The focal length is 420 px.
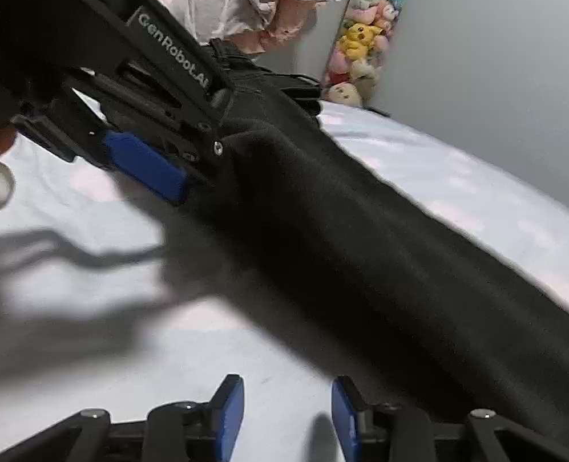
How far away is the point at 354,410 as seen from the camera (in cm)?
9.7

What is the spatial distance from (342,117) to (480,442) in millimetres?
806

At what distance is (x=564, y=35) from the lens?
140.0cm

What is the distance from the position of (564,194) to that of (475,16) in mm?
898

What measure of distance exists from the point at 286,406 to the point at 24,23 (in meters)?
0.164

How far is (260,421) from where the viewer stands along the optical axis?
0.152 meters

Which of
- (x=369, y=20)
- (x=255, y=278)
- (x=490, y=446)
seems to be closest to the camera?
(x=490, y=446)

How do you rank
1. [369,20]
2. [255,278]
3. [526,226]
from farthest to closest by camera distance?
[369,20], [526,226], [255,278]

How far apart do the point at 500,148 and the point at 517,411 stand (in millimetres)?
1815

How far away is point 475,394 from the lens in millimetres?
145

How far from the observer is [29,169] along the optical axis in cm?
25.5

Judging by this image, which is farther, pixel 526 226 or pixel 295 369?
pixel 526 226

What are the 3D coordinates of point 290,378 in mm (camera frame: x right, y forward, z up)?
(2, 175, -63)

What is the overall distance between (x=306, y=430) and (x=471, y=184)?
21.46 inches

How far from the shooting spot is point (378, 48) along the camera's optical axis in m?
1.879

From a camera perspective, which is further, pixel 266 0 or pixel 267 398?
pixel 266 0

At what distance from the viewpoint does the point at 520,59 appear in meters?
1.554

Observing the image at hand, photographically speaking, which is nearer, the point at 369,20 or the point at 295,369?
the point at 295,369

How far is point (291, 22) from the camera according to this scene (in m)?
1.585

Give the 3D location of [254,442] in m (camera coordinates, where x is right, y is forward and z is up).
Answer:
(-0.012, 0.142, -0.077)

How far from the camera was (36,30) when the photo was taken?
0.313ft

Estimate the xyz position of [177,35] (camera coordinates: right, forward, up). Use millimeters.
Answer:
(-32, 116, 59)

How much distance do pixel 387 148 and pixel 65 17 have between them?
59.3 cm
